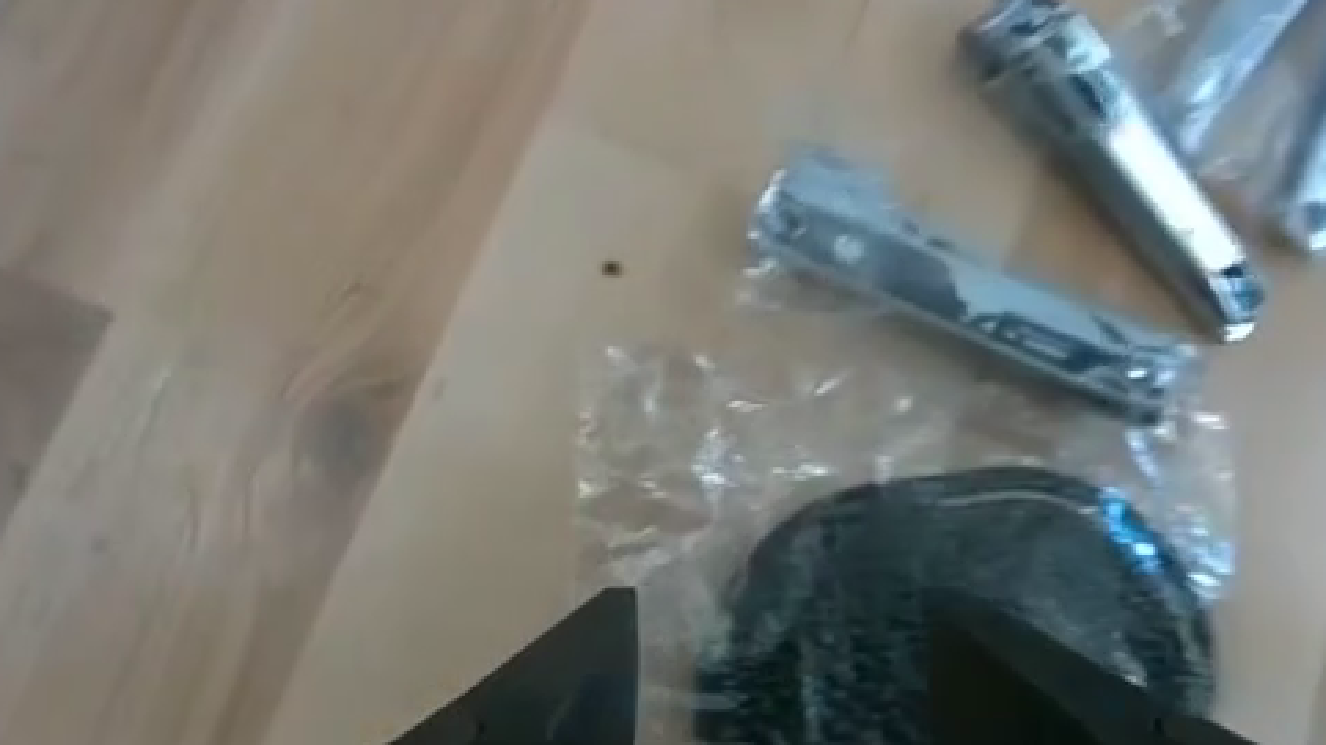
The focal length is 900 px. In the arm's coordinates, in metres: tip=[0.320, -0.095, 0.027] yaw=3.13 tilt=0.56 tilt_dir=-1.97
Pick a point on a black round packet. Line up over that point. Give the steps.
Black round packet: pixel (834, 663)
Going straight down, the gripper lands at: (722, 626)
Error right in the picture ≈ 0.018 m
Error up in the picture ≈ -0.007 m
Picture right, in the arm's axes = (cos(yaw), sin(yaw)) = (cos(3.13), sin(3.13)) = (-1.000, 0.012)
Picture up, in the arm's axes = (-sin(yaw), cos(yaw)) = (-0.012, -1.000)
Move = error right · picture right + error up · picture up = 0.018 · (-1.000, 0.012) + (-0.007) · (-0.012, -1.000) = (-0.018, 0.007) m
Goal = tip + move = (0.320, -0.095) + (-0.018, 0.007) = (0.302, -0.088) m
Distance to move = √((-0.018)² + 0.007²) = 0.019 m
Already lined up (within 0.02 m)? 0.019 < 0.02, so yes
